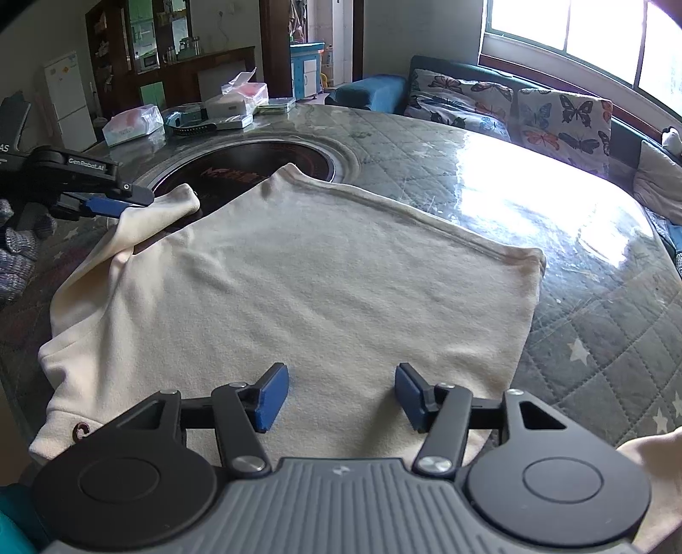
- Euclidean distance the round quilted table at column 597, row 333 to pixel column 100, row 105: 512 cm
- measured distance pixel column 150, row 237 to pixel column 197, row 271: 8 cm
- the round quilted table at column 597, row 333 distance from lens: 19 cm
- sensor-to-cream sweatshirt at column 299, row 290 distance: 22 cm
